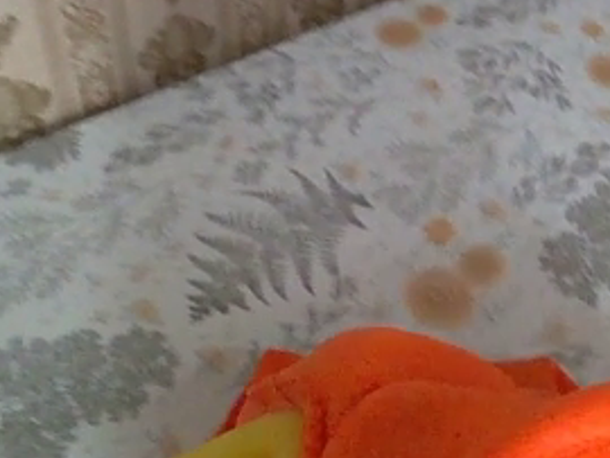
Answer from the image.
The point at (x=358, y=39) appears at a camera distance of 75 cm.
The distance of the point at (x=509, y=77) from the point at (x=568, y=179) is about 11 cm.
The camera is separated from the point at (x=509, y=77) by 73 cm.
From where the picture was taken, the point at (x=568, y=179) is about 66 cm away.
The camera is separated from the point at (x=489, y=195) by 65 cm.
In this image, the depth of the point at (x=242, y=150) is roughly 67 cm.
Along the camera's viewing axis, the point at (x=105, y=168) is 65 cm out.
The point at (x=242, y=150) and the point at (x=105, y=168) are 10 cm apart.
